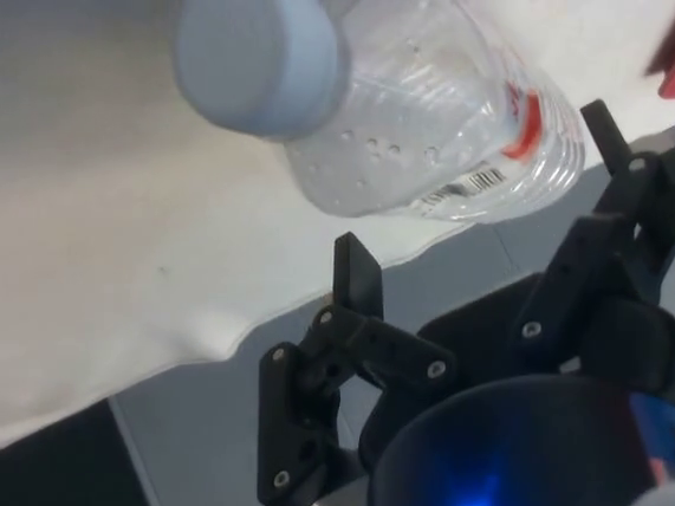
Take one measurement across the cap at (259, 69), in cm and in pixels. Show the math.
True size ≈ 3.7 cm
Opposite edges: (174, 69), (348, 69)
Size in pixels = 348 - 174 = 174 px
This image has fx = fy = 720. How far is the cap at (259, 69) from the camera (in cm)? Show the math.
Depth = focal length * true size / size in pixels = 720 * 3.7 / 174 = 15.3 cm
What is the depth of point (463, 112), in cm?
18.6
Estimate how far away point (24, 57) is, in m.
0.171
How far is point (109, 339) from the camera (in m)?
0.503
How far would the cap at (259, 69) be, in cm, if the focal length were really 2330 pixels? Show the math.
Depth = focal length * true size / size in pixels = 2330 * 3.7 / 174 = 49.5 cm
